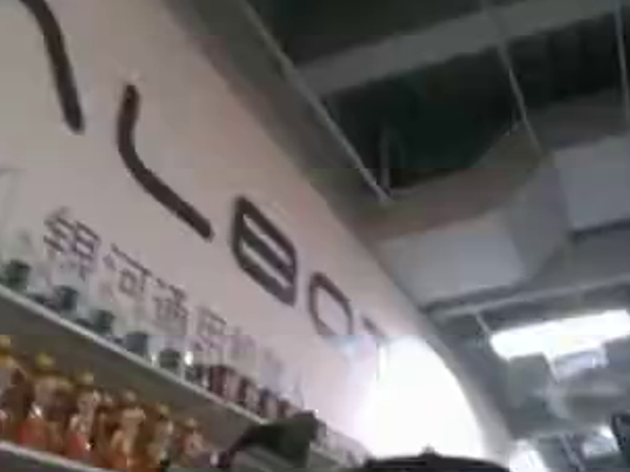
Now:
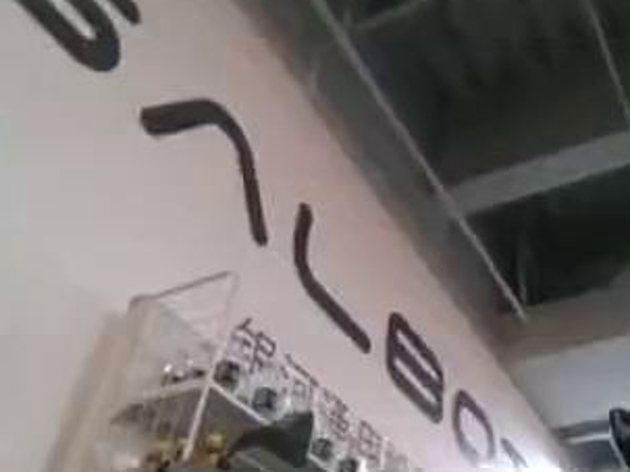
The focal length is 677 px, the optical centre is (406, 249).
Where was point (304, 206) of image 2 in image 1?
[129, 87]
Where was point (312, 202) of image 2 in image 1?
[140, 82]
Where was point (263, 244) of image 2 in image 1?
[77, 129]
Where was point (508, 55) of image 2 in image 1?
out of view
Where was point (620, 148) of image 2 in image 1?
[477, 29]
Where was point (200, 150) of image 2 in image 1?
out of view
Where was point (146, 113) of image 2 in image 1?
out of view
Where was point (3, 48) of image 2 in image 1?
out of view
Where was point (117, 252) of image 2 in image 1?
out of view
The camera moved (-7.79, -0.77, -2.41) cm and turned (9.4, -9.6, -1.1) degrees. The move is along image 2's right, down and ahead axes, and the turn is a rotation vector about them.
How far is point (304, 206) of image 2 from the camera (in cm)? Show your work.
Same point in image 1: (129, 87)
Lens distortion: small
Without the rotation = (129, 87) rotated by (-9.4, 9.6, 1.1) degrees = (261, 203)
Disparity in x = 261 - 304 = -43 px
Pixels from centre = 261 - 406 = -145 px
Depth = (focal length · move right - pixels from centre · move ahead) / disparity = (677 · (-7.79) - (-145) · (-2.41)) / (-43) = (-5273.83 - 349.45) / (-43) = -5623.28 / (-43) = 130.8 cm
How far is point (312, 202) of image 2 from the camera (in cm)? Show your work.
Same point in image 1: (140, 82)
Lens distortion: small
Without the rotation = (140, 82) rotated by (-9.4, 9.6, 1.1) degrees = (271, 198)
Disparity in x = 271 - 312 = -41 px
Pixels from centre = 271 - 406 = -135 px
Depth = (focal length · move right - pixels from centre · move ahead) / disparity = (677 · (-7.79) - (-135) · (-2.41)) / (-41) = (-5273.83 - 325.35) / (-41) = -5599.18 / (-41) = 136.6 cm
